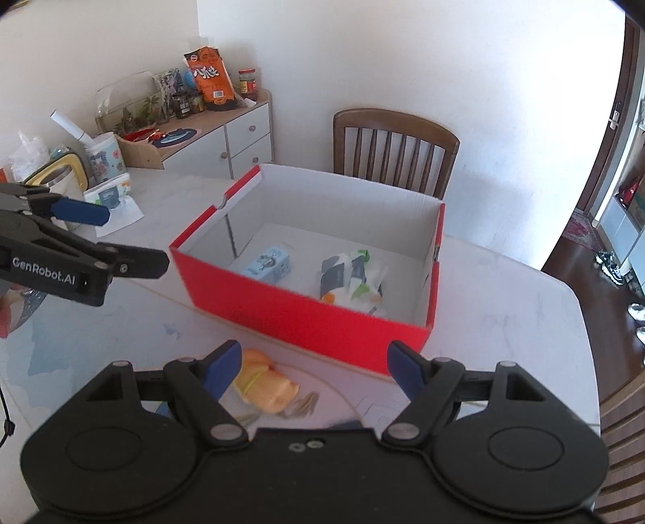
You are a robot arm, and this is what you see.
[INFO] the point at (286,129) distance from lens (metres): 1.051
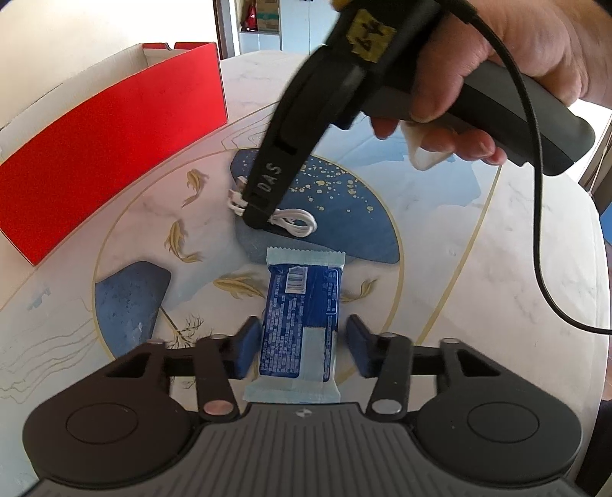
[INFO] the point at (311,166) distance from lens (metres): 0.245
